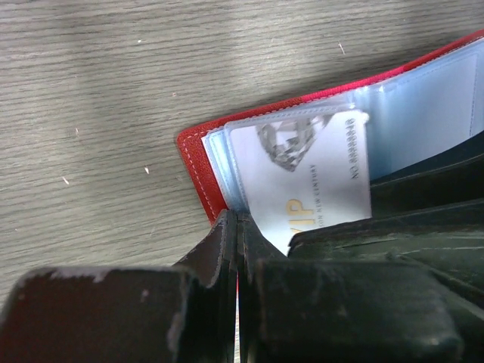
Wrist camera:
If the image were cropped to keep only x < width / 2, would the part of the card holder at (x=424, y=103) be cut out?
Yes.

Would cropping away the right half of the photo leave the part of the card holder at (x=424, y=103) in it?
No.

